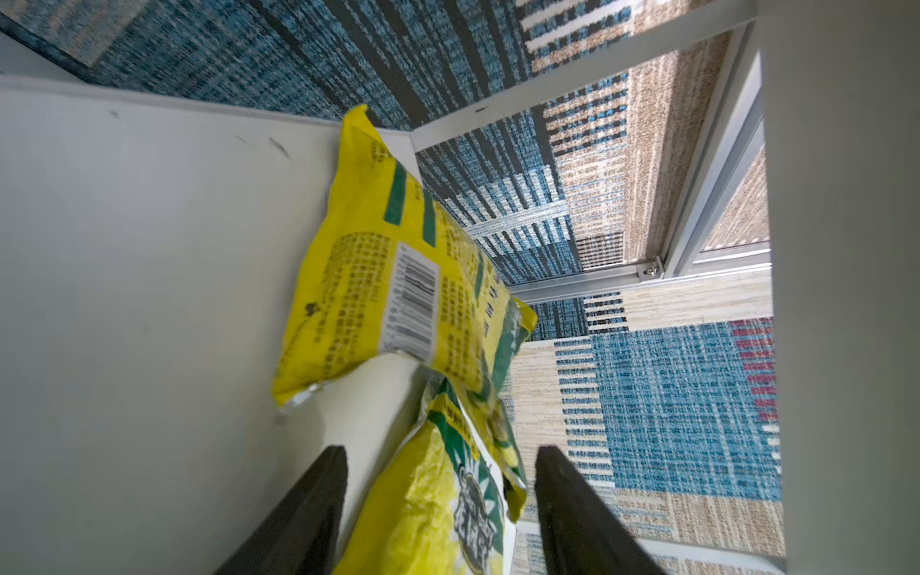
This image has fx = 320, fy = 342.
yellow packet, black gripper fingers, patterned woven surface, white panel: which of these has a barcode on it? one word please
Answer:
packet
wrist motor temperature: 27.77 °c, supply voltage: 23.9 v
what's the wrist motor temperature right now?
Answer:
27.77 °c
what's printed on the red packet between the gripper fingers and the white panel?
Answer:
the packet is actually yellow, and it has a barcode, small text and green markings on it.
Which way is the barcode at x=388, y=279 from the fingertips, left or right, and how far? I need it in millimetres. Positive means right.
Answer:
-16
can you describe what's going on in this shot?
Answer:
a gripper with two black fingers is pointed at a couple of shiny yellow packets with green markings, resting by a white surface. behind them are pale frame bars and a woven, multicoloured rug-like surface with blue, beige and brown patches.
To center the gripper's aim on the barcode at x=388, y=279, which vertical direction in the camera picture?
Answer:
up
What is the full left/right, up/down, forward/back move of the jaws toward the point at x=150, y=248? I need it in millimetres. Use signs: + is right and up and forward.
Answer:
[-64, 62, 2]
